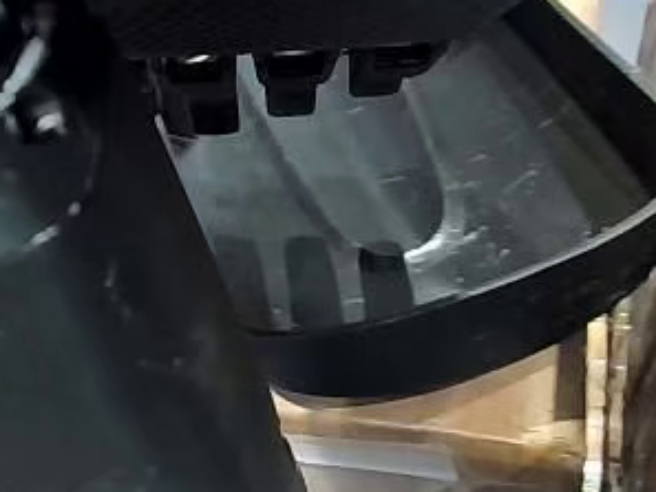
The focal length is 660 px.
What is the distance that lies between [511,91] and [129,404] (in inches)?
8.93

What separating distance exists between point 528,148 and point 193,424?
0.200 meters

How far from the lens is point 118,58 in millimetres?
60

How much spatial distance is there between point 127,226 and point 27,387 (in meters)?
0.017

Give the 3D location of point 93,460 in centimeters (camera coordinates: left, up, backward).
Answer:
(2.3, -2.1, -6.2)

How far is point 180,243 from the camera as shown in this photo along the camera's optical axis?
0.063 metres

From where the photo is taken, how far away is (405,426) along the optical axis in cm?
20.7

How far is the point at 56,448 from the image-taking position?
6.0cm

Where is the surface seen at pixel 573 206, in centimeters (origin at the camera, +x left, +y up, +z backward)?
(-7.3, 1.2, -22.0)

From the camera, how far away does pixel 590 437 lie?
7.92 inches

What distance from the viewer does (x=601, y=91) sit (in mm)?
227

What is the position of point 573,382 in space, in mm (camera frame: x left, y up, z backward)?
(-72, -41, -211)

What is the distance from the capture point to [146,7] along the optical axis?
0.204 ft

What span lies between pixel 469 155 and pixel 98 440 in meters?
0.207

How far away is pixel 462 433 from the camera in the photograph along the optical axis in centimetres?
20.4

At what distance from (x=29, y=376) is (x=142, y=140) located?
2.4 cm

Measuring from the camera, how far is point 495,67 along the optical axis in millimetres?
266
